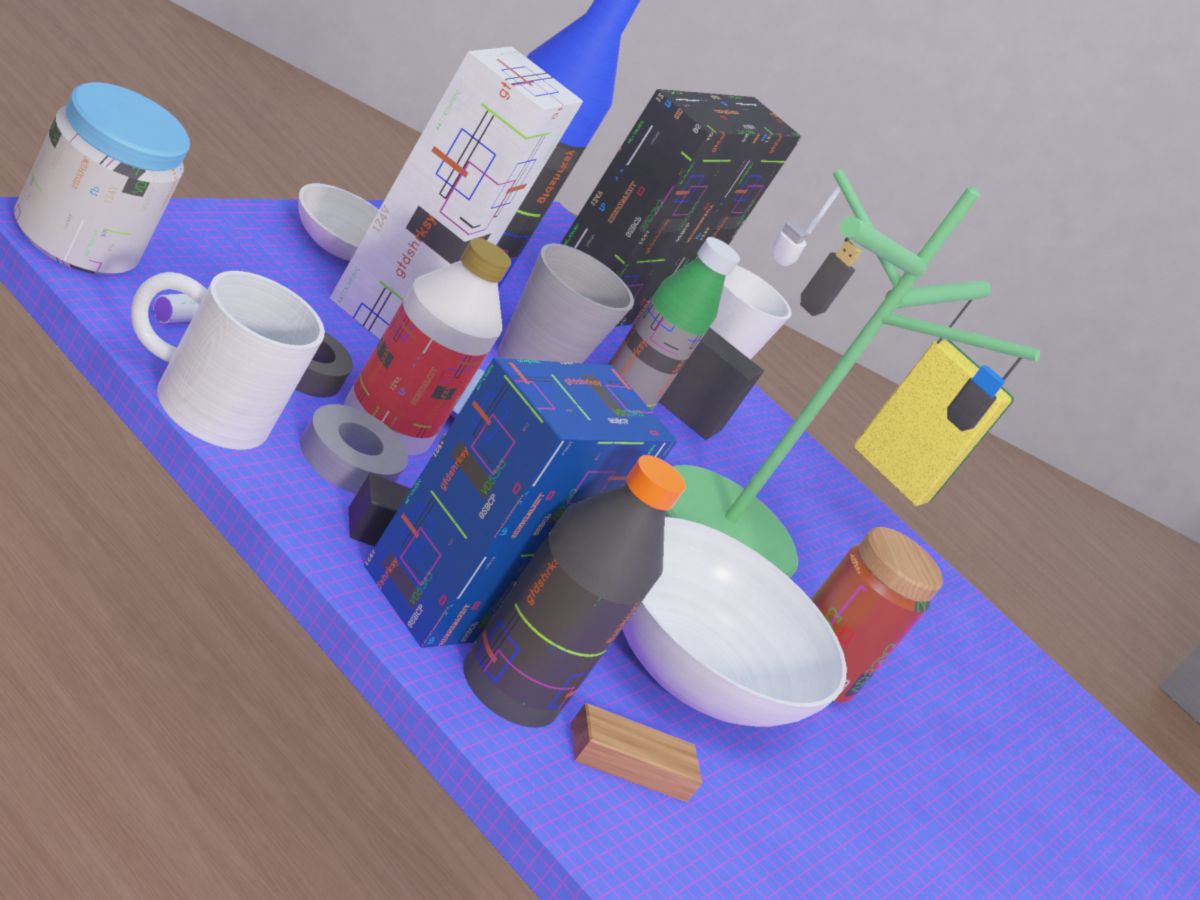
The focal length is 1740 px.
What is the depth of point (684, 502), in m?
1.294
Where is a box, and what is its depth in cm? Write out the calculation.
Pixel: (506, 489)
Edges: (384, 595), (617, 372)
Apparent size = √((617 - 384)² + (595 - 372)²) = 323 px
Real size ≈ 19.0 cm
Distance = focal length × real size / apparent size = 1740 × 19.0 / 323 = 102.4 cm
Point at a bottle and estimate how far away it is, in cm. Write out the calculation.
Pixel: (674, 322)
Edges: (650, 301), (702, 336)
Apparent size = √((702 - 650)² + (336 - 301)²) = 63 px
Real size ≈ 4.8 cm
Distance = focal length × real size / apparent size = 1740 × 4.8 / 63 = 132.6 cm
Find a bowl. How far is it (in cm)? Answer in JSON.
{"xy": [734, 633], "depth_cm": 118.6}
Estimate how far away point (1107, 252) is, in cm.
437.3
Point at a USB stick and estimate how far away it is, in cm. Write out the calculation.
Pixel: (829, 279)
Edges: (807, 311), (854, 245)
Apparent size = √((854 - 807)² + (311 - 245)²) = 81 px
Real size ≈ 5.1 cm
Distance = focal length × real size / apparent size = 1740 × 5.1 / 81 = 109.6 cm
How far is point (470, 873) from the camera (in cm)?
223.7
